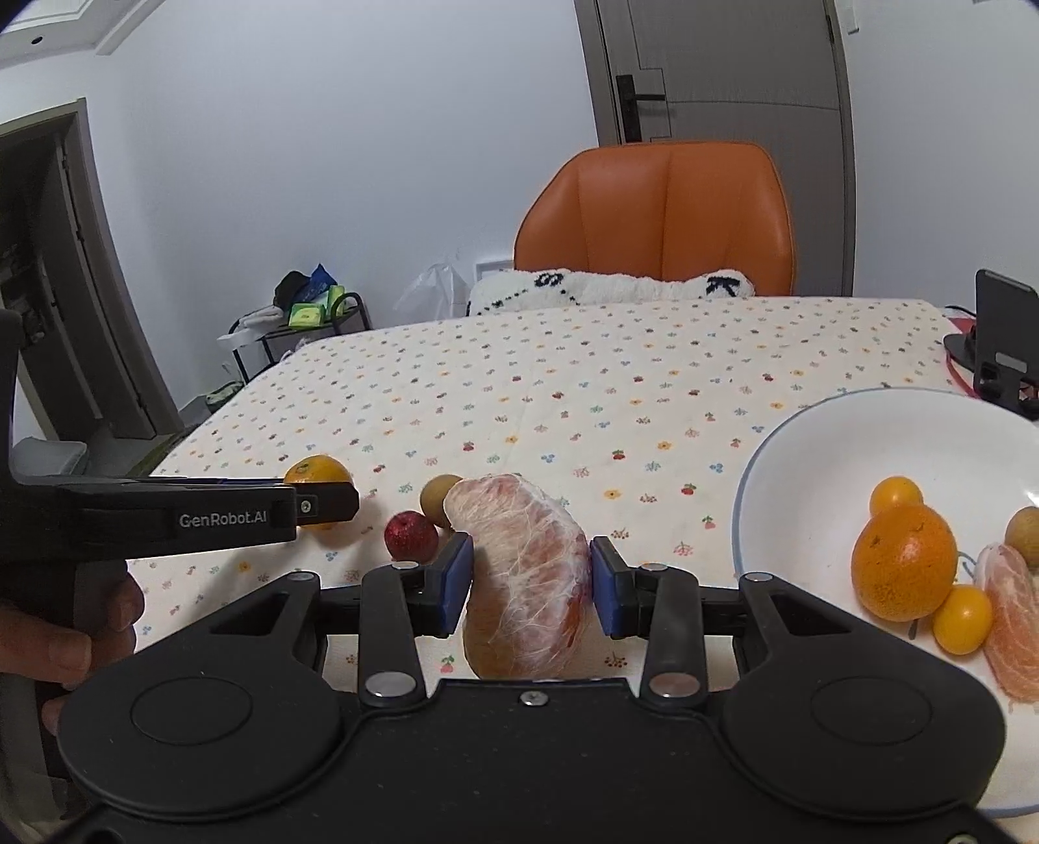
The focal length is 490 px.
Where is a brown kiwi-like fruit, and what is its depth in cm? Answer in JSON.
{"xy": [430, 499], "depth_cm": 21.5}
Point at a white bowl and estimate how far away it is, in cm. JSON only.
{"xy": [820, 514], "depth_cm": 17.3}
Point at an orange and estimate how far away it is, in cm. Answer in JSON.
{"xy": [903, 558], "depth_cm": 11.7}
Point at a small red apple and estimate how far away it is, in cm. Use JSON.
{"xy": [409, 534], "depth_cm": 20.3}
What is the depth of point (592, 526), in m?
0.213
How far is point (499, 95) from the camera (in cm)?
133.6
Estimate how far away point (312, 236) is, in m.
1.710
